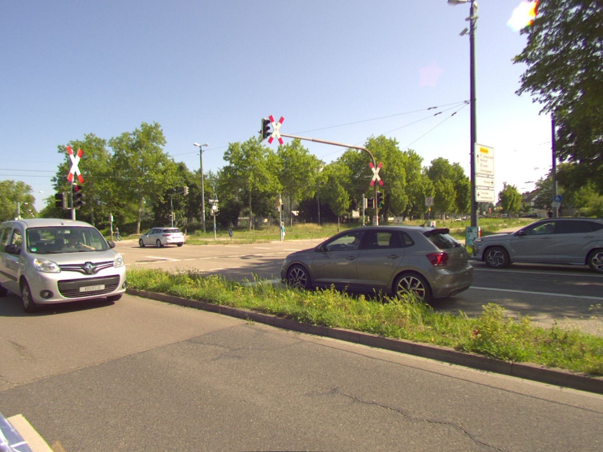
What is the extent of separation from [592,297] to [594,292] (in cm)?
58

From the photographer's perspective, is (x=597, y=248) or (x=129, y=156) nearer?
(x=597, y=248)

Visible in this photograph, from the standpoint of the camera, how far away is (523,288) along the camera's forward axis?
823 cm

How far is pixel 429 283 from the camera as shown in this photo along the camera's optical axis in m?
6.42

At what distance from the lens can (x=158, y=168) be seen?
160 feet

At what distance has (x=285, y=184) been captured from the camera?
185 feet

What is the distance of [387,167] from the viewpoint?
6456 centimetres

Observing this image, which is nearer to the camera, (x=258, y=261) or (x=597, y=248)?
(x=597, y=248)

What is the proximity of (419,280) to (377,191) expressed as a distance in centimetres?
4708

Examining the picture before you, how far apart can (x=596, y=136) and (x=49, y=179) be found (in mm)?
58585

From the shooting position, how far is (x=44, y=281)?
7203 mm

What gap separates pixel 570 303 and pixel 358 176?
64491 mm

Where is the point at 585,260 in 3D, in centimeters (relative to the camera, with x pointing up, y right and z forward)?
(-94, 799, 1094)

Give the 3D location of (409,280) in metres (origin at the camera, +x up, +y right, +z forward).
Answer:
(-0.95, 1.93, 6.82)

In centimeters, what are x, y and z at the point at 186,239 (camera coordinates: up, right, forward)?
(-90, -810, 2616)

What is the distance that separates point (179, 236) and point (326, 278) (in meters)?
20.0

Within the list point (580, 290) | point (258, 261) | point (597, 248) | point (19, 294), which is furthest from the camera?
point (258, 261)

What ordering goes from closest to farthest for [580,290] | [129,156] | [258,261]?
[580,290] → [258,261] → [129,156]

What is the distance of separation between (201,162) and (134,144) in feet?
31.5

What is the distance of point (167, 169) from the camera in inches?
1965

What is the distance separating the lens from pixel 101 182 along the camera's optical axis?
45861mm

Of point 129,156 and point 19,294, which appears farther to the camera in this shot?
point 129,156

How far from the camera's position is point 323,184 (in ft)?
228
